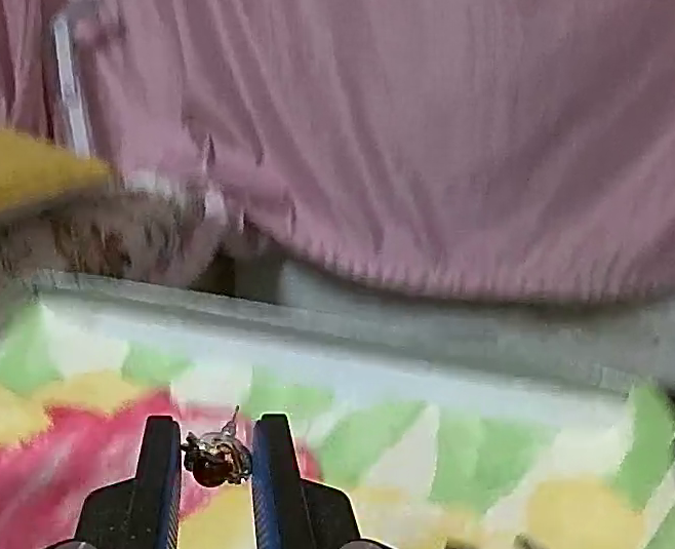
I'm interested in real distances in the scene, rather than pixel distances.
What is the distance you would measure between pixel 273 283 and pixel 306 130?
361 millimetres

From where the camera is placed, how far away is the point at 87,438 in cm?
26.4

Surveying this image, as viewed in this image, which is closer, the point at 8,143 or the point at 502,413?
the point at 502,413

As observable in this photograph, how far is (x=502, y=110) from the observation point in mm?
1110

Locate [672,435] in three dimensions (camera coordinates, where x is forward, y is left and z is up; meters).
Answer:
(0.238, -0.147, -0.067)

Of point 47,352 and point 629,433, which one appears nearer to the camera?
point 629,433

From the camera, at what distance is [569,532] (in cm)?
23.7

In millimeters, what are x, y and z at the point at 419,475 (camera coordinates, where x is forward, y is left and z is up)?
(266, -38, -87)

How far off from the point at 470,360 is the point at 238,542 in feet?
0.483

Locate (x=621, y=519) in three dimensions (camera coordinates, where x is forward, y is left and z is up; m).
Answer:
(0.238, -0.126, -0.102)

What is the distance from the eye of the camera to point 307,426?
291 mm

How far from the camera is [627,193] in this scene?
1117 mm

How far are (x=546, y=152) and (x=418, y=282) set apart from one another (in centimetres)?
36.7

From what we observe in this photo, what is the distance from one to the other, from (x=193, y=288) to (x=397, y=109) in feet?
1.668

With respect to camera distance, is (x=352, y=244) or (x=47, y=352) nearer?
(x=47, y=352)

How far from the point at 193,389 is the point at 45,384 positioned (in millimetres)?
78

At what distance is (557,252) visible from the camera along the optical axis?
1204 mm

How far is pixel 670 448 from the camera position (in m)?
0.236

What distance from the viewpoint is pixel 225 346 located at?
331mm

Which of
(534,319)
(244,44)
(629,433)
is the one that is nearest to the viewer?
(629,433)

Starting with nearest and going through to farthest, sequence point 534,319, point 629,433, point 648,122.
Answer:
point 629,433 < point 648,122 < point 534,319

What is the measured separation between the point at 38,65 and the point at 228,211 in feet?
1.870

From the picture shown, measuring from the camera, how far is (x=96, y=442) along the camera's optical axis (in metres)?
0.262
